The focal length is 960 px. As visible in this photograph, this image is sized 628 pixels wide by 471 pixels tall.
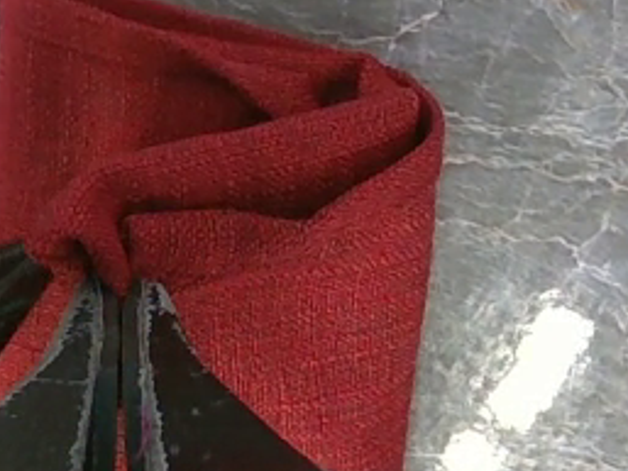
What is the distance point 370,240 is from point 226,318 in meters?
0.027

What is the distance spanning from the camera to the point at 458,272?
19.6 centimetres

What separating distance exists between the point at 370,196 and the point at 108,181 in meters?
0.043

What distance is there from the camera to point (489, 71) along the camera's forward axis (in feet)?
0.592

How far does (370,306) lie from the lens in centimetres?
16.8

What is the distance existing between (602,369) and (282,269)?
0.245 feet

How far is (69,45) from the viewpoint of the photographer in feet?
0.607

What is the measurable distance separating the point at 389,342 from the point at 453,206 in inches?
1.26

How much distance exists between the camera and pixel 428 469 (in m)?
0.214

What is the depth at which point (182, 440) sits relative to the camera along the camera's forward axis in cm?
8.7

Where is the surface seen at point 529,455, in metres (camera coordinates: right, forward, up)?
(0.042, 0.207, -0.044)

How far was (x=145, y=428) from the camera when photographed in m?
0.091

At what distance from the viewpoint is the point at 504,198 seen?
189 millimetres

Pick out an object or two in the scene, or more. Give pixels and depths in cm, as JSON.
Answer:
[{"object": "napkin", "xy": [292, 191], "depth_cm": 15.7}]

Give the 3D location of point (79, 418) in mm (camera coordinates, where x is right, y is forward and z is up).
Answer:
(-22, 90, -17)
